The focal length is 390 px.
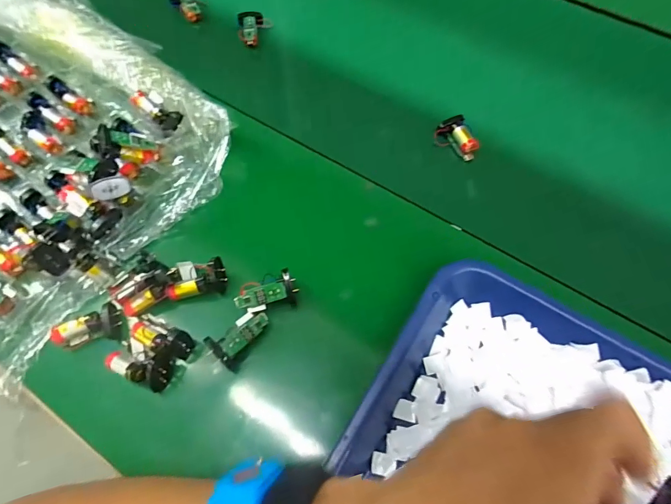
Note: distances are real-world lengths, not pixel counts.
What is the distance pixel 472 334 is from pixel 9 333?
0.410 meters

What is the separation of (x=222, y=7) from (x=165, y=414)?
2.405ft

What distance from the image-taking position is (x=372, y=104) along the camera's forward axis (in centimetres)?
70.9

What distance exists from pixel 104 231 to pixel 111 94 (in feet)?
0.677

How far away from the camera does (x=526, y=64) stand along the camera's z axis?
49.6 cm

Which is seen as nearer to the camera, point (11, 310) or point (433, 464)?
point (433, 464)

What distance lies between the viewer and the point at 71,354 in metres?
0.335

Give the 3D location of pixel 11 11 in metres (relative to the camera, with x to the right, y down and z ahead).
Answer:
(-0.389, -0.288, 0.464)

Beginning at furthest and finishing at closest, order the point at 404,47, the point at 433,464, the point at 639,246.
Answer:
the point at 404,47
the point at 639,246
the point at 433,464

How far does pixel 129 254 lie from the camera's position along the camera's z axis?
0.369 m

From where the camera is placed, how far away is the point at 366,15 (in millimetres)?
681

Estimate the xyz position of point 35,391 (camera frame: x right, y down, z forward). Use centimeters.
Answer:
(-24.9, 11.6, 32.0)

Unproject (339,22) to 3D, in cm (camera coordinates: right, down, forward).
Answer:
(0.7, -41.7, 70.4)

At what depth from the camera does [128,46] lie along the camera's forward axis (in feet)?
1.434

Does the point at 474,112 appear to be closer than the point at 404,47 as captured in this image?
Yes

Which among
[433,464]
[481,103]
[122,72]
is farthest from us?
[481,103]

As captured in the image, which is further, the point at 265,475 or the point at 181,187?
the point at 181,187

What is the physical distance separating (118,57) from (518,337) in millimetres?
510

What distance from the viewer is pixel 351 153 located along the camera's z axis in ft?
2.426

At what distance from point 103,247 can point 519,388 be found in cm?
38.1

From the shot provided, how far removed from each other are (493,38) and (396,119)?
18.8 centimetres

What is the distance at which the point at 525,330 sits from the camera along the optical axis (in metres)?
0.334

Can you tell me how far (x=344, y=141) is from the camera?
74.9cm
